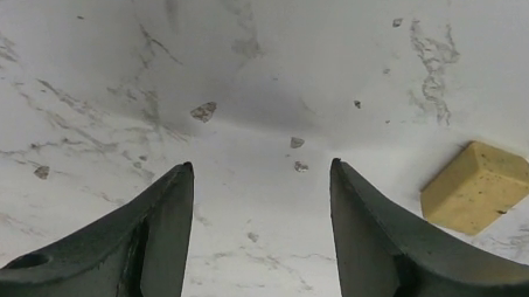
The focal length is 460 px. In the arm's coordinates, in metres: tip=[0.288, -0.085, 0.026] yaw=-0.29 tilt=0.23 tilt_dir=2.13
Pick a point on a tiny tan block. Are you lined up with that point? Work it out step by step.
Tiny tan block: pixel (486, 180)
Where the gripper would land: (268, 137)
Gap right in the picture ≈ 0.072 m
Gap up in the picture ≈ 0.002 m
Picture right, in the arm's axes = (cos(yaw), sin(yaw)) = (cos(-0.29), sin(-0.29)) = (0.958, -0.286)
Picture up, in the arm's axes = (-sin(yaw), cos(yaw)) = (0.286, 0.958)
Move = gap right × picture right + gap up × picture up = 0.072 × (0.958, -0.286) + 0.002 × (0.286, 0.958) = (0.070, -0.019) m
New position = tip + move = (0.288, -0.085) + (0.070, -0.019) = (0.358, -0.104) m
Distance to move = √(0.070² + (-0.019)²) = 0.073 m
Lined up (within 0.02 m)? 0.073 ≥ 0.02, so no
